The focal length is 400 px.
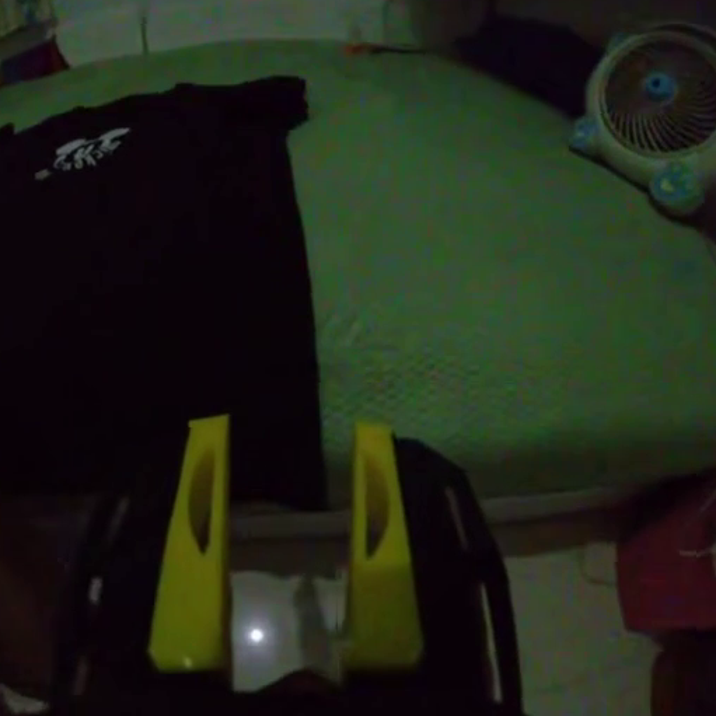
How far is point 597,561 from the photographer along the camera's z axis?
1.00 meters

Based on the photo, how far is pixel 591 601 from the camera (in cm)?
92.3

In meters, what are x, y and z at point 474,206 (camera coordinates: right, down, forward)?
(0.172, -0.225, 0.562)

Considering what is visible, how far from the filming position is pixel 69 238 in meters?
0.45

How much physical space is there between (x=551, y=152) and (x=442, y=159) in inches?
14.02

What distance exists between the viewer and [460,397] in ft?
1.30

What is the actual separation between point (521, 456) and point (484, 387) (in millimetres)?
96

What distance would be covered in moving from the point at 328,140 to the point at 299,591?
978 millimetres

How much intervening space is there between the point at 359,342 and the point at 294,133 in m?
0.45

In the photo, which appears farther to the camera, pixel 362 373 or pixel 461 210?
pixel 461 210

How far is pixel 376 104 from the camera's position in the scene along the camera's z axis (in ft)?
2.54

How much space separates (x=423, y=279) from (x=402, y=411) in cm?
15.7

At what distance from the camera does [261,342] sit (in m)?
0.39

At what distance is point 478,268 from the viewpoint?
1.565ft

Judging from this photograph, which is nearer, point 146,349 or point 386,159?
point 146,349

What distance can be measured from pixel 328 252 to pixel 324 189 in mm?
131

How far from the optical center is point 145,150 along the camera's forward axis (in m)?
0.59

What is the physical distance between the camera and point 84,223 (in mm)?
473

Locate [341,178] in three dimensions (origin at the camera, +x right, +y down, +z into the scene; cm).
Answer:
(-1.8, -25.8, 54.7)

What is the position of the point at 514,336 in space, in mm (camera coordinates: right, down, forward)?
(175, -28, 432)
